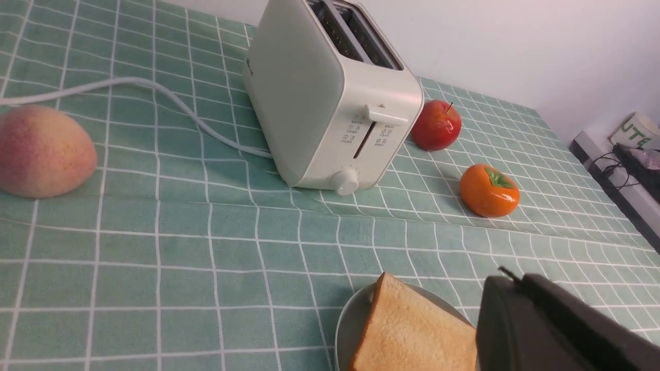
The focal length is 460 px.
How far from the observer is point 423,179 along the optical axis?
2.325 feet

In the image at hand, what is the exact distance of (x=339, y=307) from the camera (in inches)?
18.48

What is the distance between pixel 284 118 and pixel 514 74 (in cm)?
74.9

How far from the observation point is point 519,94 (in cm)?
111.9

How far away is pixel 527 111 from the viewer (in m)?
1.20

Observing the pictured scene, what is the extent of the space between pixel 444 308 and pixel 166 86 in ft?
1.36

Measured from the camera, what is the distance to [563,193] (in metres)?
0.93

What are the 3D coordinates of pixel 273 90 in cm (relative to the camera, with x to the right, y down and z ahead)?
(-6.8, -11.5, 53.3)

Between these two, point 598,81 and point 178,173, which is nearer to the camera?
point 178,173

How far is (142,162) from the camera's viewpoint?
472 millimetres

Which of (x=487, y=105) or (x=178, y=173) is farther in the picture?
(x=487, y=105)

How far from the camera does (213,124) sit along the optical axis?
0.56m

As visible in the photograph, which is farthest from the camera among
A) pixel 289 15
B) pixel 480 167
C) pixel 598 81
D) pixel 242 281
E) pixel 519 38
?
pixel 598 81

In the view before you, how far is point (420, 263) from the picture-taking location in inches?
22.60

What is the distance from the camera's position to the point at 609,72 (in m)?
1.14

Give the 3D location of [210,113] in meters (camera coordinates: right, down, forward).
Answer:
(-0.151, -0.097, 0.574)

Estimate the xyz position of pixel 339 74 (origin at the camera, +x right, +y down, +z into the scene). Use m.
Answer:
(0.005, -0.112, 0.445)

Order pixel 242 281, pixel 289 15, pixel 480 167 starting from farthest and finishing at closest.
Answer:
pixel 480 167, pixel 289 15, pixel 242 281

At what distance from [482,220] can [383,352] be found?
0.37 m

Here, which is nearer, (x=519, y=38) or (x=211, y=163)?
(x=211, y=163)

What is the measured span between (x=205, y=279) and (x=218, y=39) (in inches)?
16.85

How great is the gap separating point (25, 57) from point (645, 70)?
1303 mm

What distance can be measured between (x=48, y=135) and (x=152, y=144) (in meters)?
0.14
